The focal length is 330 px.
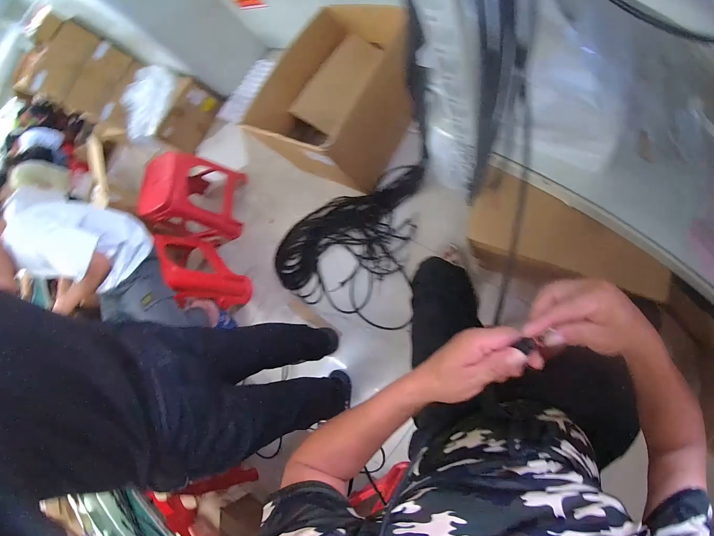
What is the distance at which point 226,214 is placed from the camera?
1.315m

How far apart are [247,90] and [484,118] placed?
5.267 feet

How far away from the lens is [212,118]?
1.581 metres

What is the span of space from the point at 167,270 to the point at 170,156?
442 millimetres

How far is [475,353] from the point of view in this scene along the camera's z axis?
26.5 centimetres

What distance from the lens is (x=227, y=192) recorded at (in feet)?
4.439

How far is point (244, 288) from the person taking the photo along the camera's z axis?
1.280m

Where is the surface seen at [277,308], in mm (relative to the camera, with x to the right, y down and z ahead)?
(-319, 162, 1266)

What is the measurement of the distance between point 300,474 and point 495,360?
255 mm

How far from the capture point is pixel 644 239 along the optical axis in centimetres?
42.5

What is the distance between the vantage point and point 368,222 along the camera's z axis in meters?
1.184

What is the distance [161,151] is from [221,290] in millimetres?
984

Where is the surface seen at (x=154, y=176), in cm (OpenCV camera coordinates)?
(-82.2, -36.2, 109.0)

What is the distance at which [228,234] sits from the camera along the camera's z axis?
141.8cm

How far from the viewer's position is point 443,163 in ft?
2.920

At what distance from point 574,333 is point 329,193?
1132 mm

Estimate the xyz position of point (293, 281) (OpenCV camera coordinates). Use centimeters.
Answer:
(-25.0, 5.4, 127.0)
